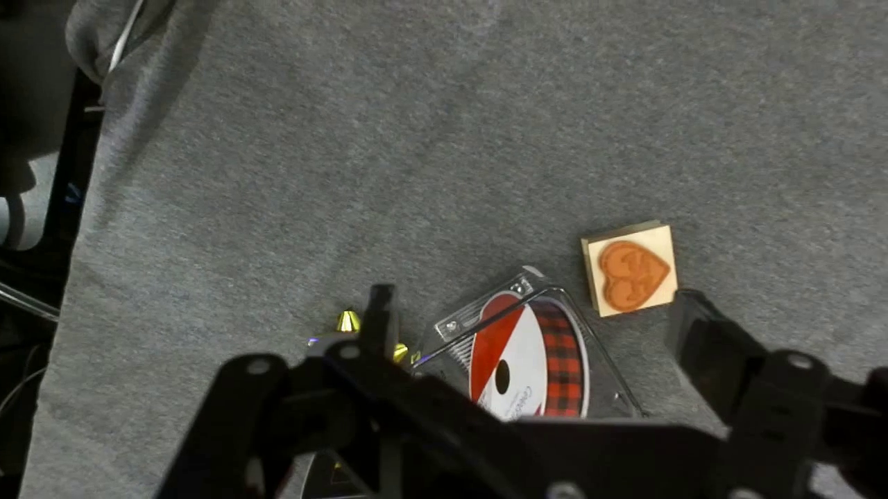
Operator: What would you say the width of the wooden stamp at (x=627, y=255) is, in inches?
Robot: 2.1 in.
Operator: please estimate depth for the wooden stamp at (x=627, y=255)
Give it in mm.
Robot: 320 mm.
